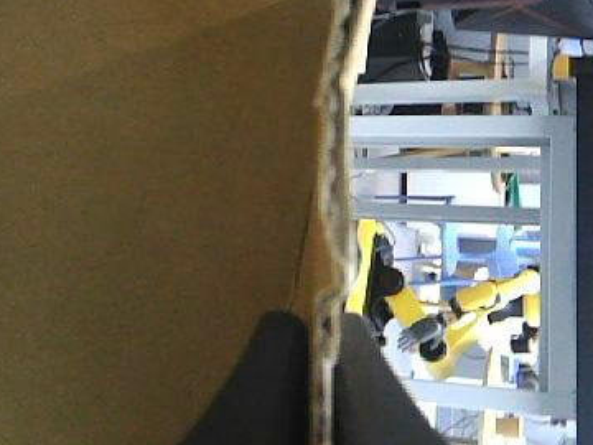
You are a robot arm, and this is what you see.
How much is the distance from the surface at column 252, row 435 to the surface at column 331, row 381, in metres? 0.014 metres.
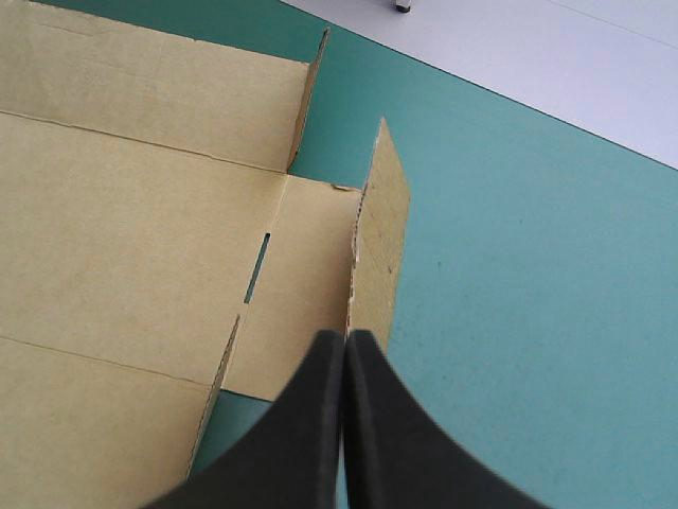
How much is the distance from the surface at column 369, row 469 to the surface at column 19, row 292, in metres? 0.361 metres.
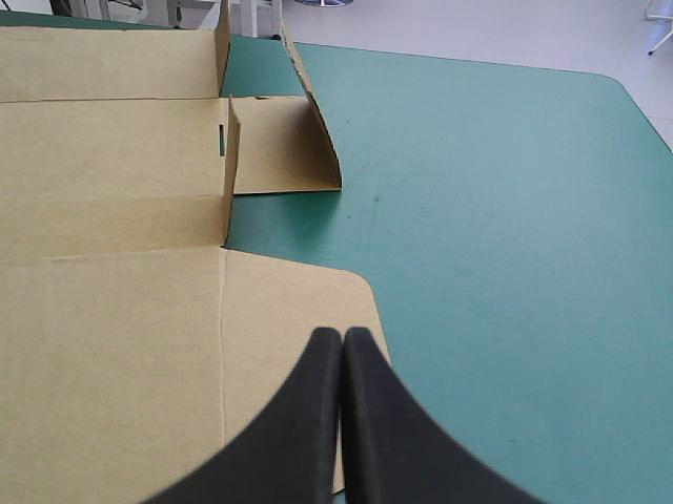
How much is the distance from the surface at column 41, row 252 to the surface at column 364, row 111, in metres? 0.354 metres.
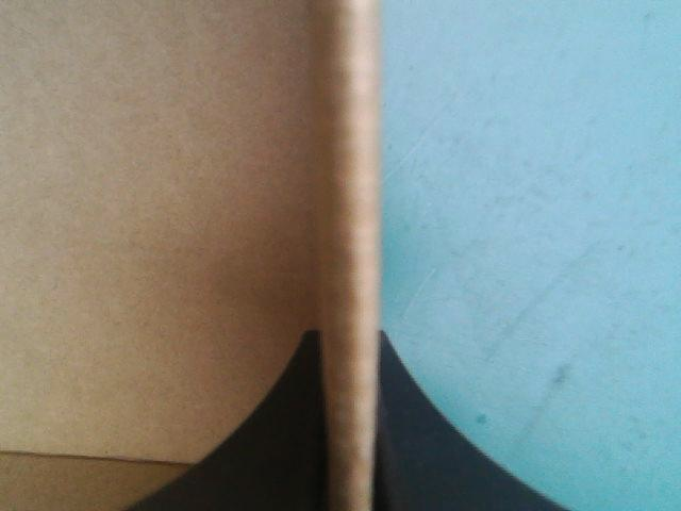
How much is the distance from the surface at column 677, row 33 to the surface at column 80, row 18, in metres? 0.210 metres.
